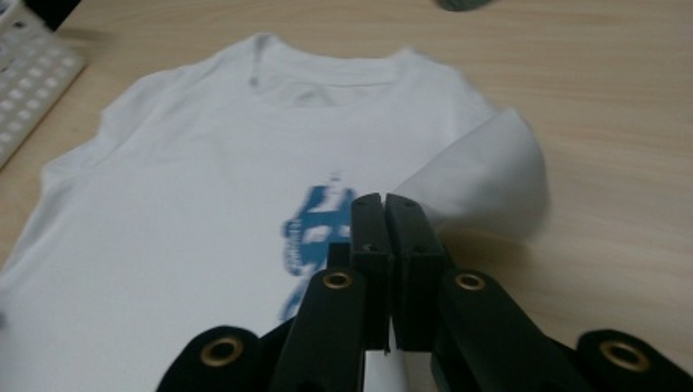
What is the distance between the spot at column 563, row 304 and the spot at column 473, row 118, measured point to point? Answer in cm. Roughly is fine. approximately 9 cm
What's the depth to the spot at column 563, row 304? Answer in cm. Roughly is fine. approximately 13 cm
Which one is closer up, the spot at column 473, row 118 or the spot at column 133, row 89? the spot at column 473, row 118
